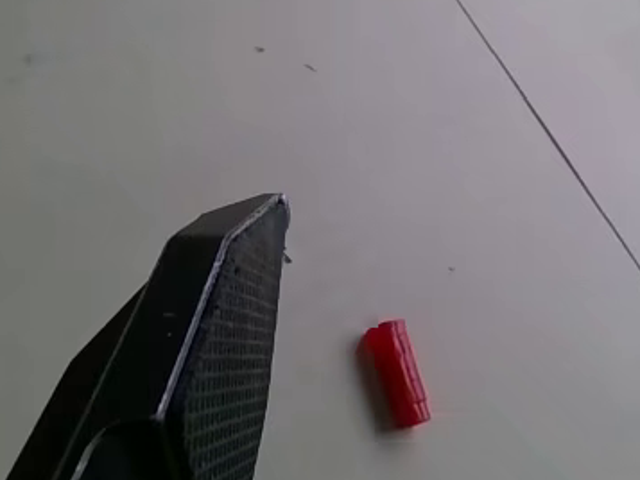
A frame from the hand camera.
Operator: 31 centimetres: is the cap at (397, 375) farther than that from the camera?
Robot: No.
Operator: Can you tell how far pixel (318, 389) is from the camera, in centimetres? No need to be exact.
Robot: 21 centimetres.
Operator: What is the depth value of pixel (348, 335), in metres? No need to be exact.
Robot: 0.22 metres.
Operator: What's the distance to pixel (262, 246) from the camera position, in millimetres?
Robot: 88 millimetres.
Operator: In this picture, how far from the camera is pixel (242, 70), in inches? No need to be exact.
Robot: 10 inches.
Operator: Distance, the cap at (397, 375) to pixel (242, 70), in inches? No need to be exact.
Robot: 5 inches.
